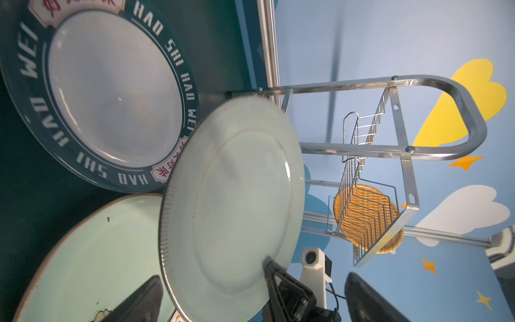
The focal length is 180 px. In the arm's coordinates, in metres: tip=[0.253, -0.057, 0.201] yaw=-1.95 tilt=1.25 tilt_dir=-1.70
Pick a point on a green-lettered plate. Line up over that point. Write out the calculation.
Green-lettered plate: pixel (106, 83)
Where the gripper would land: (165, 251)
Offset right in the image ≈ 0.056 m (measured parallel to the ground, though from here the point appears left of the landing spot)
Offset up in the image ≈ 0.112 m
Image right, in the arm's axes = (cos(yaw), sin(yaw)) = (cos(-1.95), sin(-1.95)) = (-0.370, -0.929)
Image up, in the arm's axes = (-sin(yaw), cos(yaw)) = (0.929, -0.370)
Move = offset right * image right + offset up * image up = 0.056 * (-0.370, -0.929) + 0.112 * (0.929, -0.370) = (0.083, -0.093) m
New position = tip + move = (0.253, -0.057) + (0.083, -0.093) = (0.336, -0.150) m
Length of the move = sqrt(0.083^2 + (-0.093)^2) = 0.125 m
Lined up before moving (within 0.02 m)? 0.125 >= 0.02, so no
